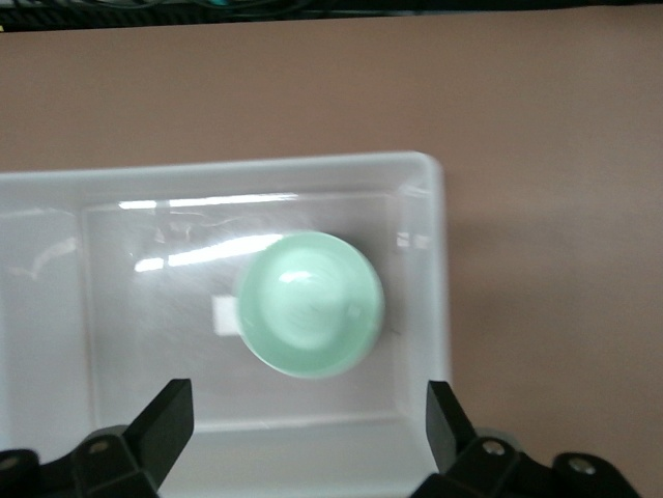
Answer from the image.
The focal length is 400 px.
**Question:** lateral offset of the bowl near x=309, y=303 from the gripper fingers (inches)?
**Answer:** left: 0.5 in

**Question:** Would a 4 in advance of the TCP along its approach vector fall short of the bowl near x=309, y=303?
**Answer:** yes

